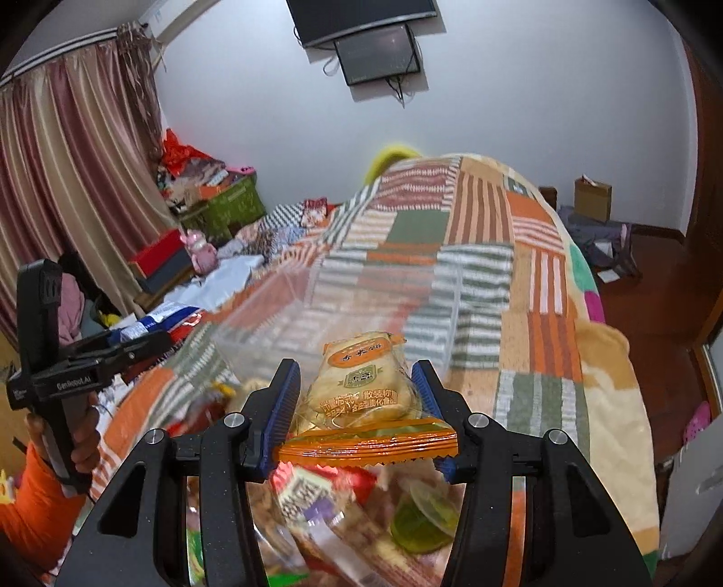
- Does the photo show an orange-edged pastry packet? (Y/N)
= Y
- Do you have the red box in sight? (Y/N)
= Y
